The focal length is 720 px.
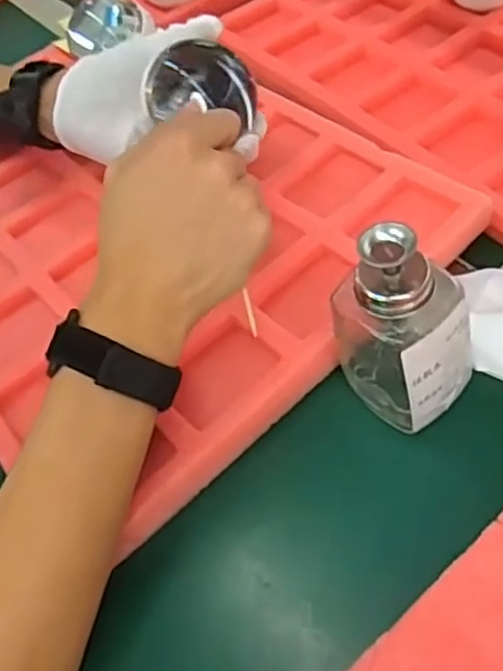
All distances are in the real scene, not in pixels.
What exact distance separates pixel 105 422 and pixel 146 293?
0.215 ft

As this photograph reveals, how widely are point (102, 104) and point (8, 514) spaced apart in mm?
317

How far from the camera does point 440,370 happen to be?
36.9cm

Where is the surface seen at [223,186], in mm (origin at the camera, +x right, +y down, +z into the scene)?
(-14, -76, 367)

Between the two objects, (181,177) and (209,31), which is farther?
(209,31)

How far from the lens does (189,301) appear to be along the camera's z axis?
0.38m

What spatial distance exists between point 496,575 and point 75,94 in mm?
425

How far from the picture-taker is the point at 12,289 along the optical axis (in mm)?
526

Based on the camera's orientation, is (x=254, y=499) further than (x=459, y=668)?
Yes

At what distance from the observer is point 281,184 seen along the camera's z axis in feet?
1.71

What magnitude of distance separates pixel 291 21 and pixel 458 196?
12.57 inches

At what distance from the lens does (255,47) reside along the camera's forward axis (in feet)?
2.15

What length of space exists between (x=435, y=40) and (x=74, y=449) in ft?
1.53

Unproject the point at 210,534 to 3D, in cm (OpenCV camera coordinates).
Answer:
(-2.2, 11.0, 41.1)

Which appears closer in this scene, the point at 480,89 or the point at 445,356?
the point at 445,356

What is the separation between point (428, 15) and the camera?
630 mm

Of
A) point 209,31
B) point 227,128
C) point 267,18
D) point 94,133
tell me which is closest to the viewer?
point 227,128

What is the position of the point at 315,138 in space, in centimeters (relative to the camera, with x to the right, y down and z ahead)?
(4.8, -14.9, 53.9)

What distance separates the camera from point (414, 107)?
1.806 feet

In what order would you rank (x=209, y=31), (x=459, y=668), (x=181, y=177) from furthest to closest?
(x=209, y=31), (x=181, y=177), (x=459, y=668)

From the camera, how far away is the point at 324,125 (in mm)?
550

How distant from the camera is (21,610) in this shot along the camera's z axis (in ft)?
1.10

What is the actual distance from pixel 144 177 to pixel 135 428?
12.6 cm
